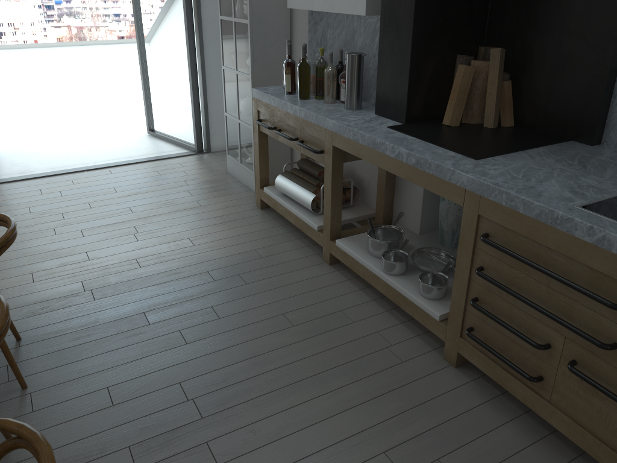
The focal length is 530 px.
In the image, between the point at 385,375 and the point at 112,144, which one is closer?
the point at 385,375

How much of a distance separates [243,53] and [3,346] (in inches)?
768

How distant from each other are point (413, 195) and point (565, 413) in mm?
1631

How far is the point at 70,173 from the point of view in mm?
5116

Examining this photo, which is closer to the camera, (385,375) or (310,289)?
(385,375)

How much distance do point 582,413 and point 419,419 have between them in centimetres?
63

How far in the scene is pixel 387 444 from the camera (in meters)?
2.16

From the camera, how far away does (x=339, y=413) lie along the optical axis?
2.31 m

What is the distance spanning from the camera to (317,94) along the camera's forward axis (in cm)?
364

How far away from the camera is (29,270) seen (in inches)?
134

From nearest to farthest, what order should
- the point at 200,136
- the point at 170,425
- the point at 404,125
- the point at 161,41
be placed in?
1. the point at 170,425
2. the point at 404,125
3. the point at 200,136
4. the point at 161,41

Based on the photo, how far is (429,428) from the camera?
7.33ft

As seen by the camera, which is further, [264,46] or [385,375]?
[264,46]

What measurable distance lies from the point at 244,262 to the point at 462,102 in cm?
168

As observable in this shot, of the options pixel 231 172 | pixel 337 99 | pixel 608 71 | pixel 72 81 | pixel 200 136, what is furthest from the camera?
pixel 72 81

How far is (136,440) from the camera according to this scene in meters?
2.16

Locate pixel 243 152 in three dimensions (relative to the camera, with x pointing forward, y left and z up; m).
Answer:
(21.05, 2.55, 2.47)

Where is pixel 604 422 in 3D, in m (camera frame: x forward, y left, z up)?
(1.92, -1.07, -0.75)

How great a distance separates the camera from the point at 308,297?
3.15 metres

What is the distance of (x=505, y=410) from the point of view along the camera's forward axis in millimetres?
2332

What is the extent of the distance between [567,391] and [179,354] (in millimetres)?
1747

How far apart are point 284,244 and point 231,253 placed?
1.25 ft

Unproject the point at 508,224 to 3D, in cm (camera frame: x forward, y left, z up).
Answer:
(212, -79, -4)
